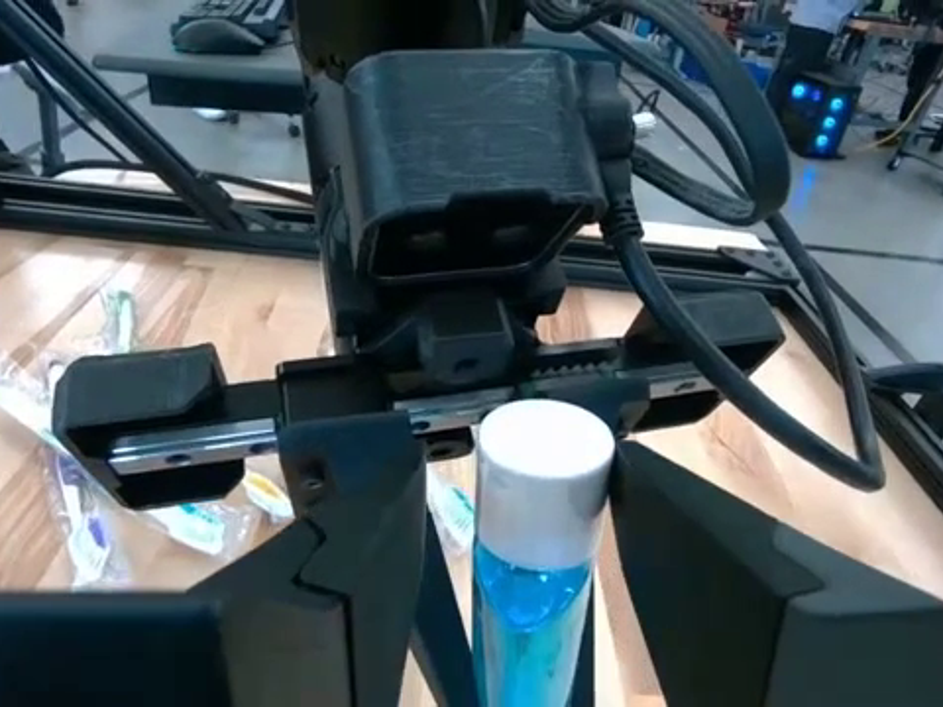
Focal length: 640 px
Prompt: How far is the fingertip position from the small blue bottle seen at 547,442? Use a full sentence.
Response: The small blue bottle seen at 547,442 is located 0.8 cm from the end effector's fingertips.

